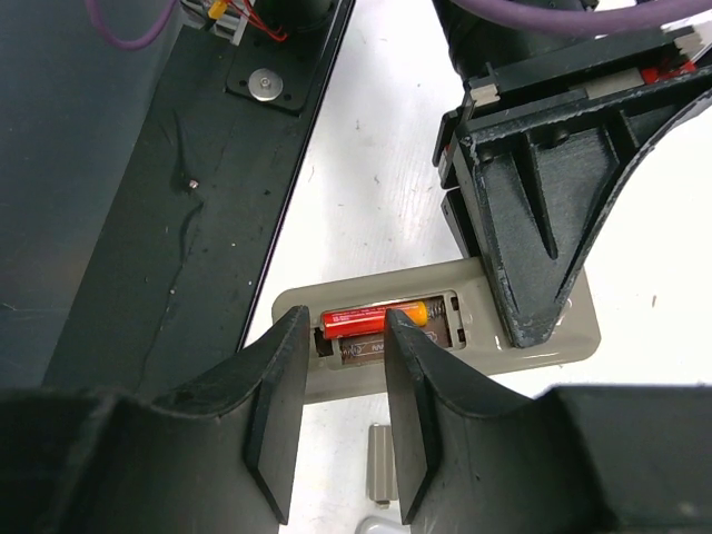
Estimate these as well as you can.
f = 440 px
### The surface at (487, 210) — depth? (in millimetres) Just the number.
162

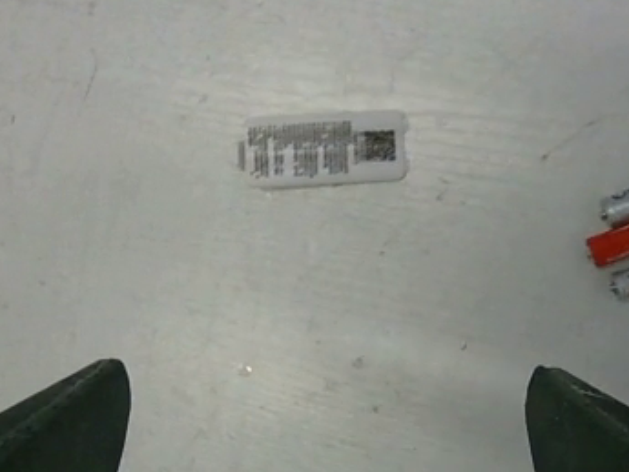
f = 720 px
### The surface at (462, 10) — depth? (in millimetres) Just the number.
242

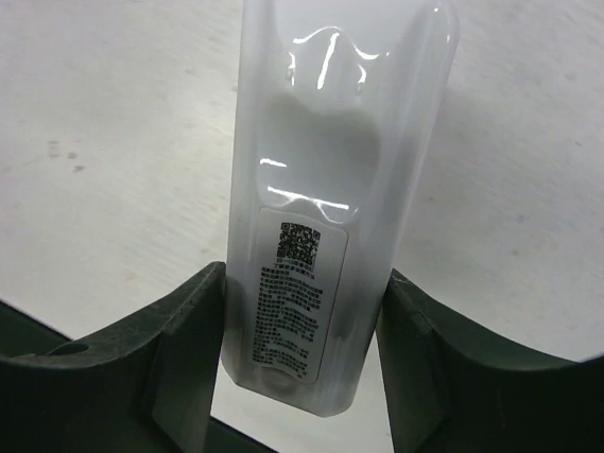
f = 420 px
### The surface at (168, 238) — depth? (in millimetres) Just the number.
234

